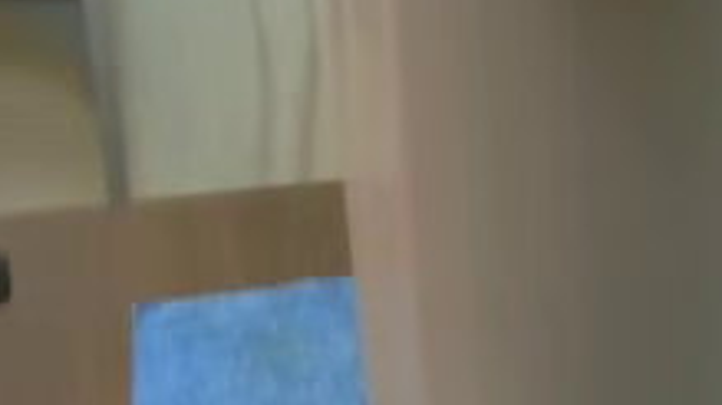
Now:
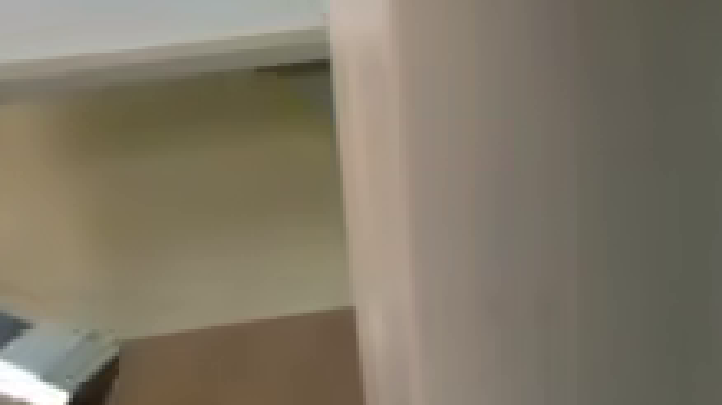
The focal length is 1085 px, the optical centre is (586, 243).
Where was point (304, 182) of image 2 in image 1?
out of view
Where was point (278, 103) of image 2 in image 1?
out of view
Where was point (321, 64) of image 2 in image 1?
out of view
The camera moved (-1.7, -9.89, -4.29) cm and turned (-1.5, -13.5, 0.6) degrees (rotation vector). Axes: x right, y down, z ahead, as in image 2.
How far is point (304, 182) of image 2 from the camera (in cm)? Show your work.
In image 1: out of view, so can't triangulate
Depth ≈ 153.0 cm
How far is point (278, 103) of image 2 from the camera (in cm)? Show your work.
In image 1: out of view, so can't triangulate
Depth ≈ 147.4 cm
